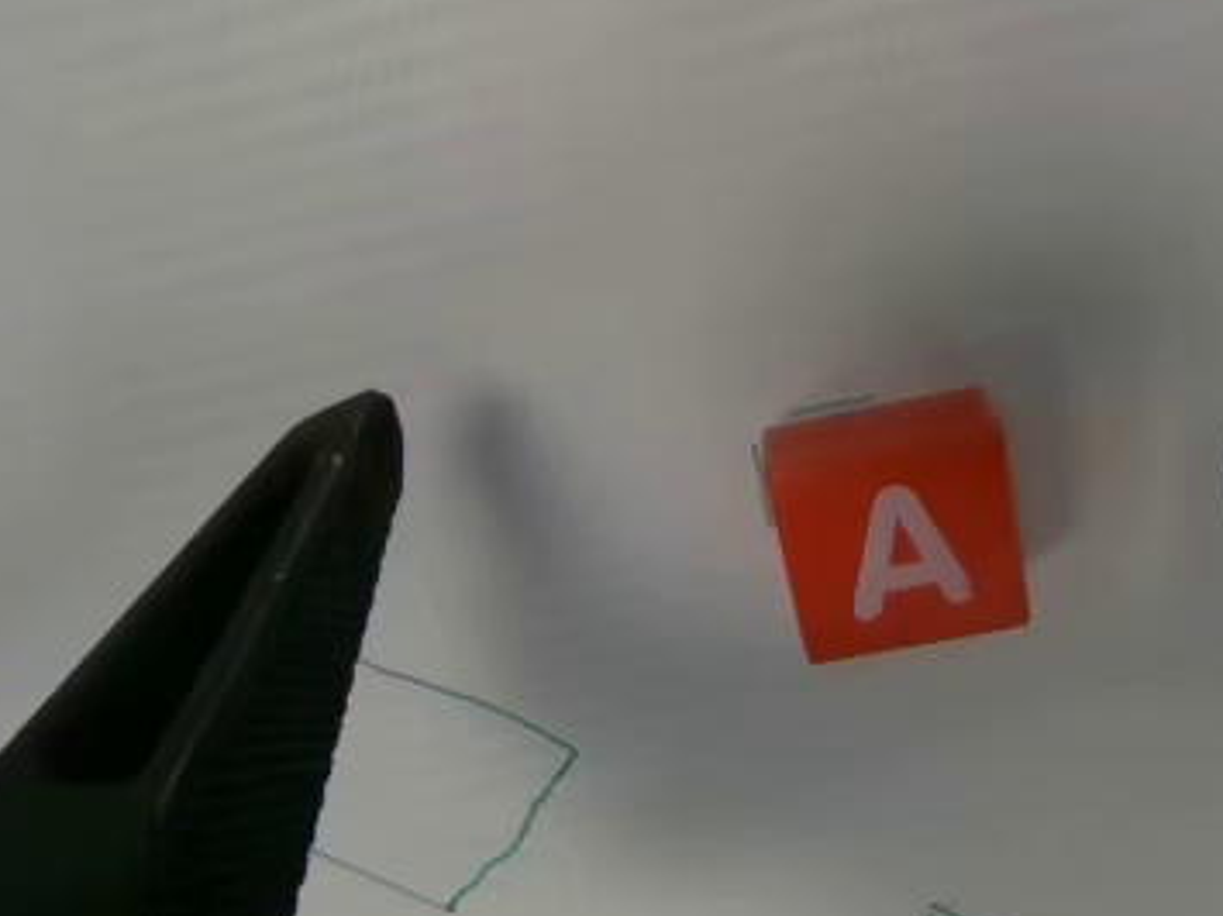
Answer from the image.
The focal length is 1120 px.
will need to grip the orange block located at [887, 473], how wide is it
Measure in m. Around 0.028 m across.
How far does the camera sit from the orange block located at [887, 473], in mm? The depth is 136 mm.
